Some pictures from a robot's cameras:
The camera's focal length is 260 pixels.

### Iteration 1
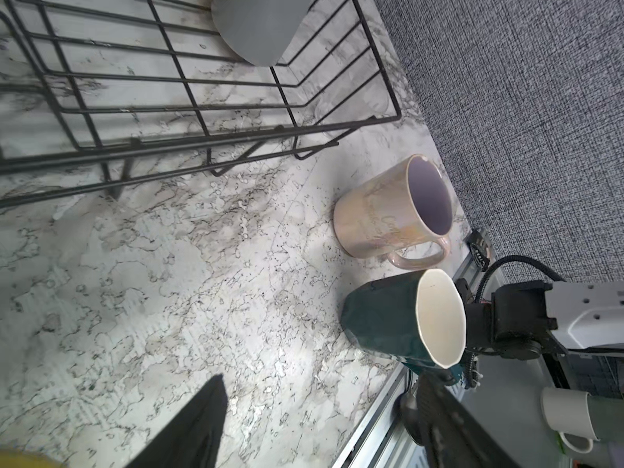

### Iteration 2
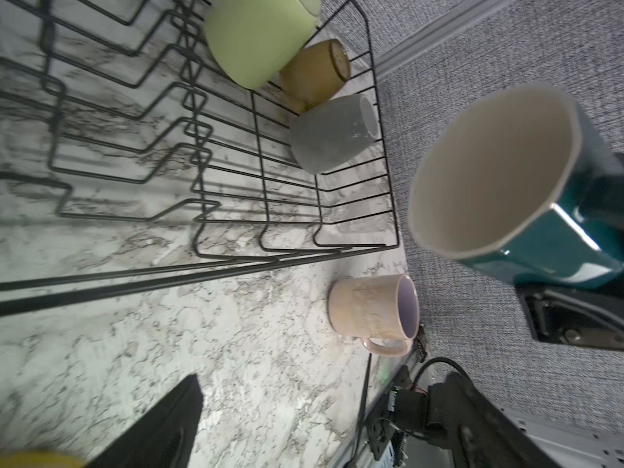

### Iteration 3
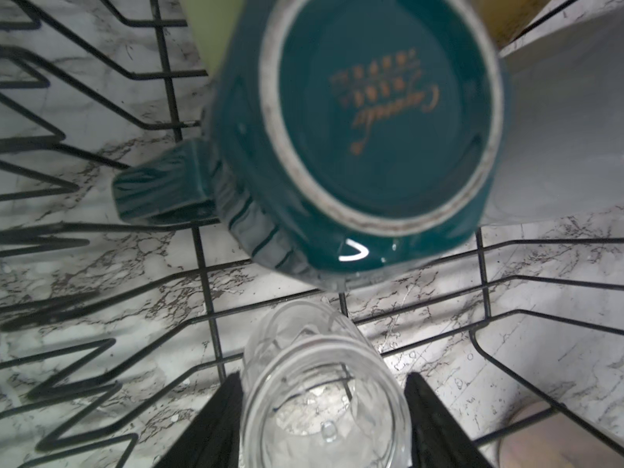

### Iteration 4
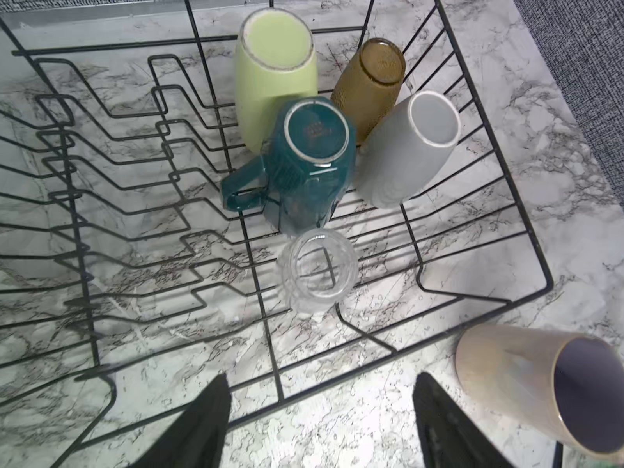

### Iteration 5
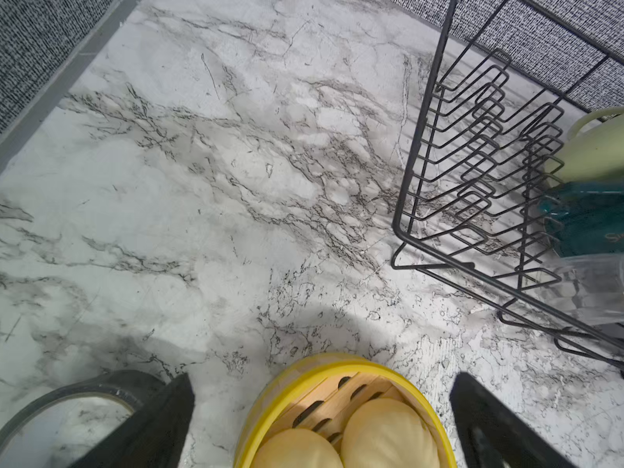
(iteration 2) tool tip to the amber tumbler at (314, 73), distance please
35 centimetres

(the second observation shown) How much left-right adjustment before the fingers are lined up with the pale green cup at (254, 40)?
Left by 6 centimetres

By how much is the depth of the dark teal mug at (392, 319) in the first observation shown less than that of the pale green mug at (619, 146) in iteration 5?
5 centimetres

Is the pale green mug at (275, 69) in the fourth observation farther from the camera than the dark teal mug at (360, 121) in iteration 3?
Yes

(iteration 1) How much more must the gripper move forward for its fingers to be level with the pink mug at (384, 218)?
19 centimetres

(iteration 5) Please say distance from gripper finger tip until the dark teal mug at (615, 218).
36 centimetres

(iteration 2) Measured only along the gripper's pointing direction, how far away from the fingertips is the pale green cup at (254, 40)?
25 centimetres

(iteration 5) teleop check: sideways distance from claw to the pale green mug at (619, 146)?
Right by 34 centimetres

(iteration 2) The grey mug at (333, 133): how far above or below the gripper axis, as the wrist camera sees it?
Up by 5 centimetres

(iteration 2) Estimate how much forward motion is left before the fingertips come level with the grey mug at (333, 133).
29 centimetres

